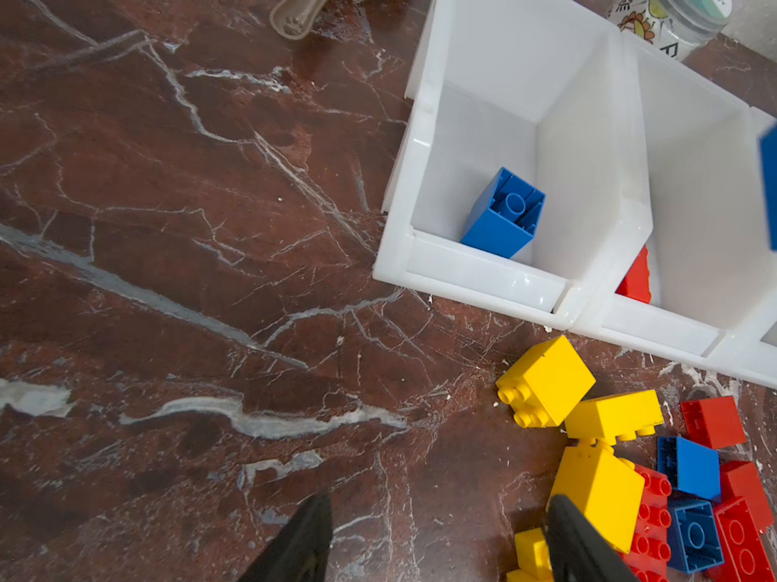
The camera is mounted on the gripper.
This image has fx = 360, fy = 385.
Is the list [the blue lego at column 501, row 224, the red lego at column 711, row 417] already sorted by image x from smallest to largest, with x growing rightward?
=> yes
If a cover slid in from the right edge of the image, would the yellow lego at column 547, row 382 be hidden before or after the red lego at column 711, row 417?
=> after
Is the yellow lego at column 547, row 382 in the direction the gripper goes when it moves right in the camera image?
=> yes
